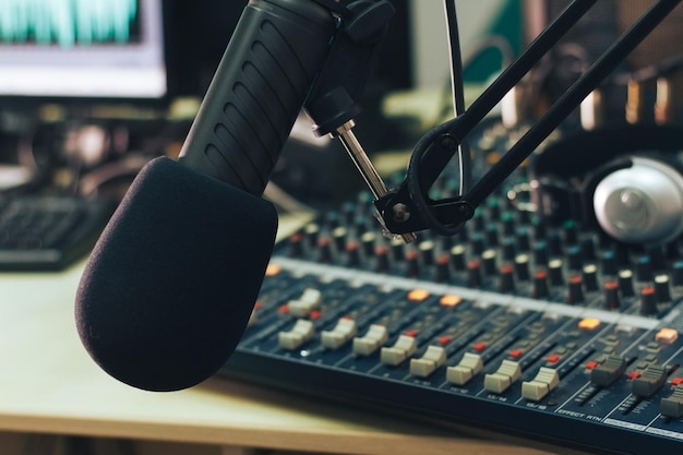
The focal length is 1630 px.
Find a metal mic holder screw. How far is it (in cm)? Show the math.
Location: (367, 168)
Edges: (342, 126), (410, 242)
Apparent size = √((410 - 342)² + (242 - 126)²) = 134 px
Actual size ≈ 6.5 cm
Depth = focal length × actual size / apparent size = 1630 × 6.5 / 134 = 79.1 cm
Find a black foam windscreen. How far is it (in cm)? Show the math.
Location: (174, 278)
Edges: (123, 381), (219, 182)
Apparent size = √((219 - 123)² + (381 - 182)²) = 221 px
Actual size ≈ 10.2 cm
Depth = focal length × actual size / apparent size = 1630 × 10.2 / 221 = 75.2 cm
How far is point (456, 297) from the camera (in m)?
1.037
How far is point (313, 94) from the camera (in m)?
0.778
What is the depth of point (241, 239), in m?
0.764
